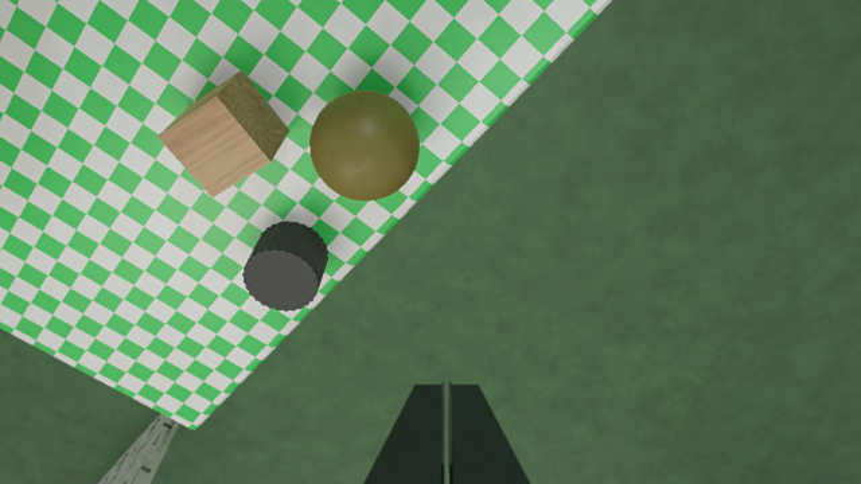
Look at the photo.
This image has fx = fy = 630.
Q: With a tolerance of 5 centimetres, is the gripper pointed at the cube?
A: Nope.
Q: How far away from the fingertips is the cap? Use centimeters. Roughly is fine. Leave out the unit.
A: 16
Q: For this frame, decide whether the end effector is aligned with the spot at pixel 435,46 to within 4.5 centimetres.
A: Yep.
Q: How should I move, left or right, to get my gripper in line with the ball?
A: left
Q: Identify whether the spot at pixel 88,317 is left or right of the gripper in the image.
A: left
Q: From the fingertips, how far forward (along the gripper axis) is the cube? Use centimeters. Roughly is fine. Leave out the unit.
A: 12
